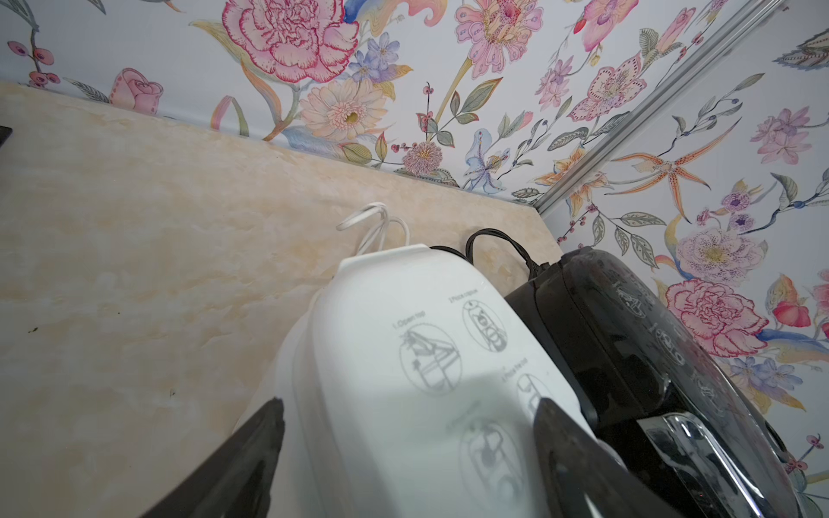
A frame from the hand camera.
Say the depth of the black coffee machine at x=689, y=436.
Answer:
about 163 mm
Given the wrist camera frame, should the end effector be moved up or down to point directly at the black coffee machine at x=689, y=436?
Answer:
down
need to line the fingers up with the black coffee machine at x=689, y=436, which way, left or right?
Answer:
right
